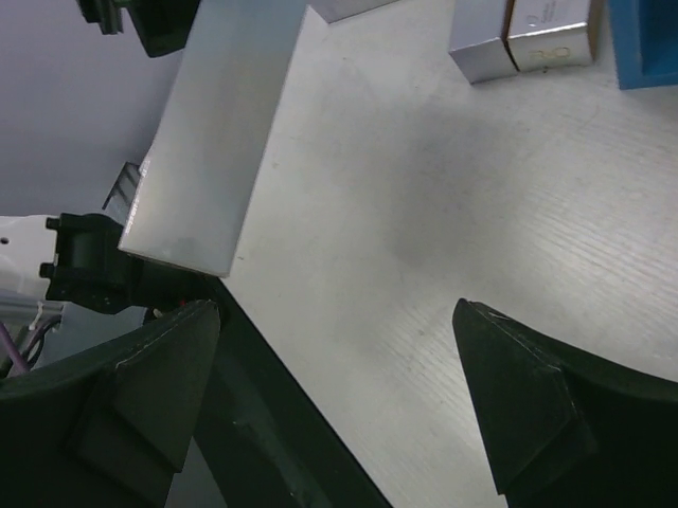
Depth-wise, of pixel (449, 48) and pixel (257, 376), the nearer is pixel (449, 48).
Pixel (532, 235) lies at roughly 10.7 inches from the camera.
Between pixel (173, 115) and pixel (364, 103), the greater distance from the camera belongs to pixel (364, 103).
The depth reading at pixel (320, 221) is 15.4 inches.
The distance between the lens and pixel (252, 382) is 15.5 inches.
